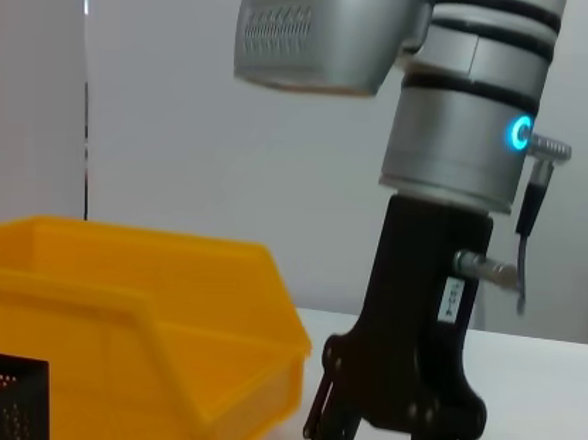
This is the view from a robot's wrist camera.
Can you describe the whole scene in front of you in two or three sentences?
A silver and black robot arm part with a glowing light and a cable attached reaches down on the right side of the view. An open, yellow-orange plastic bin is on the left, with part of a black object in the lower left corner. Behind them are a white surface and a plain pale wall.
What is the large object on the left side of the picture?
An open yellow-orange plastic bin
Let me check the distance from the point at (149, 135) to the point at (95, 348). [centimeters] Return JSON.
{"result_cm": 45.6}
Estimate the camera's range to the point at (149, 135). [centimeters] Return JSON.
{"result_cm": 86.9}
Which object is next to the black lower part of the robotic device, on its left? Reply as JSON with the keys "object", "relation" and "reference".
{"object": "yellow-orange bin", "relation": "next to", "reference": "black lower part of the robotic device"}
Which one is deeper in the image, the point at (583, 266) or the point at (95, 348)? Return JSON.
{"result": "point at (583, 266)"}
Depth of the point at (108, 68) from the viewer (centimeters)? Return JSON.
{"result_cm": 86.5}
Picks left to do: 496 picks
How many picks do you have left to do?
I have 496 picks left to do.
